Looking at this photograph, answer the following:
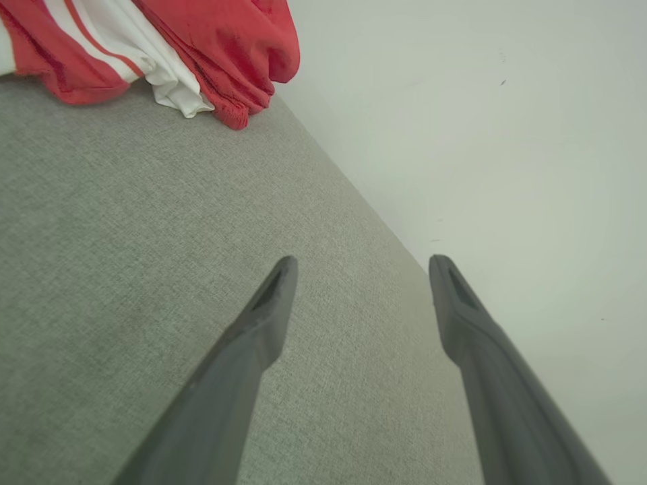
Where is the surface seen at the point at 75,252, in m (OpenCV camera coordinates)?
(-0.114, 0.005, 0.161)

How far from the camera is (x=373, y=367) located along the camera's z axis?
0.264 m

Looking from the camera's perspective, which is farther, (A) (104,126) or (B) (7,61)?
(A) (104,126)

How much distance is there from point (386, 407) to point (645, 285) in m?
0.722

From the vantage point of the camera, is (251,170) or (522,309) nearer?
(251,170)

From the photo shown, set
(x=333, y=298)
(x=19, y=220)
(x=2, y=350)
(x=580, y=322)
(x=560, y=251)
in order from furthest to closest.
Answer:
1. (x=580, y=322)
2. (x=560, y=251)
3. (x=333, y=298)
4. (x=19, y=220)
5. (x=2, y=350)

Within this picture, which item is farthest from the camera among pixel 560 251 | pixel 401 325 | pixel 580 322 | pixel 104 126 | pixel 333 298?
pixel 580 322

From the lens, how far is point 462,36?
47.8 cm

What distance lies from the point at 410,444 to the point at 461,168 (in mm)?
472

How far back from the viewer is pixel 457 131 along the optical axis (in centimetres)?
54.2

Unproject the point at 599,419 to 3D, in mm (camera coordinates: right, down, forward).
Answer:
(793, 513, 812)

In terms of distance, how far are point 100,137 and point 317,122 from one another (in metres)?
0.431

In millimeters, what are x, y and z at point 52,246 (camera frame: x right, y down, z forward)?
(-121, 2, 156)

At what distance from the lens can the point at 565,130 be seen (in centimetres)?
50.5

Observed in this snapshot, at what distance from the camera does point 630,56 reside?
44.1cm

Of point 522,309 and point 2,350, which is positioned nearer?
point 2,350

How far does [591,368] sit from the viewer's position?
72.6 centimetres

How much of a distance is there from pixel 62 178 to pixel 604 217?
0.764 meters

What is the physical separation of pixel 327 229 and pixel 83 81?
20.2 centimetres

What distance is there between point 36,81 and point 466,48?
0.521m

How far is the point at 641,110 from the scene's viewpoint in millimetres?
468

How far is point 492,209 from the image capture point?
1.940 feet

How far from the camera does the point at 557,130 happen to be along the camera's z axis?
50.8cm
